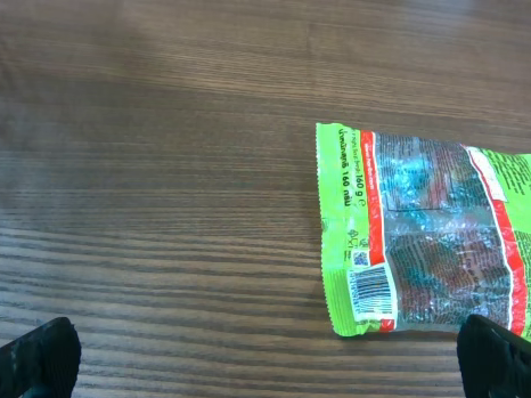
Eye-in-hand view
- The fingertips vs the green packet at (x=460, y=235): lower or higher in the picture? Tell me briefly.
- The fingertips are lower in the picture.
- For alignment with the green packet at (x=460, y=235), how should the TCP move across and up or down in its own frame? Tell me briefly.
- The gripper should go 109 millimetres right and 36 millimetres down.
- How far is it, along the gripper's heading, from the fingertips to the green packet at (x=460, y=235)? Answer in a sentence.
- Along the tool axis, the green packet at (x=460, y=235) sits beyond the tool tip by 112 millimetres.
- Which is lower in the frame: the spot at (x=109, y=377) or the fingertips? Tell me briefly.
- The spot at (x=109, y=377) is lower in the frame.
